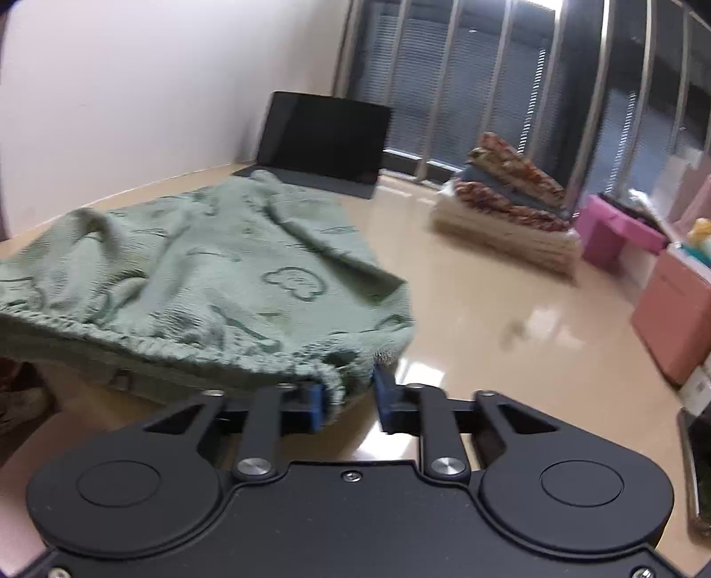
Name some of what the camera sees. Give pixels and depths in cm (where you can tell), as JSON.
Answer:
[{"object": "table", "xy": [489, 311], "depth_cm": 33.1}, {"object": "stand", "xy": [325, 133], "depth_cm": 68.6}, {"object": "phone", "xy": [702, 471]}]

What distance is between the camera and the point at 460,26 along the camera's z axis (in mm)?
612

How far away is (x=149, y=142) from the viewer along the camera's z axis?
47.8 cm

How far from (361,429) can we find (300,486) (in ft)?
0.440

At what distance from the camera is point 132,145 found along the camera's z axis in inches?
17.51

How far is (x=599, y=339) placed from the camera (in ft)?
1.054

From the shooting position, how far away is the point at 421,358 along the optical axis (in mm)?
252

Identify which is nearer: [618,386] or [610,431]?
[610,431]

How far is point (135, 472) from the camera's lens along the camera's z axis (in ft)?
0.145

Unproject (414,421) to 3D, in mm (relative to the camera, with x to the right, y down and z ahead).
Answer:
(18, 38, 88)

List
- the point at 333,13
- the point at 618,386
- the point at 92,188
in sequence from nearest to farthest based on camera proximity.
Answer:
the point at 618,386 < the point at 92,188 < the point at 333,13

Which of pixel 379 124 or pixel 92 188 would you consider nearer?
pixel 92 188

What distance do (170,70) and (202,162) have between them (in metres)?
0.230

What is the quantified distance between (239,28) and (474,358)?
0.752m

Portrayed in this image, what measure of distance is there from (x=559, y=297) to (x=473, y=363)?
24.6 cm

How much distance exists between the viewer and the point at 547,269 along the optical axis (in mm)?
477

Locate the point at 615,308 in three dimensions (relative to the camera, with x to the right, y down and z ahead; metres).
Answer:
(0.435, 0.035, 0.409)

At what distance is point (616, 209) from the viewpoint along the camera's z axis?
50.7cm
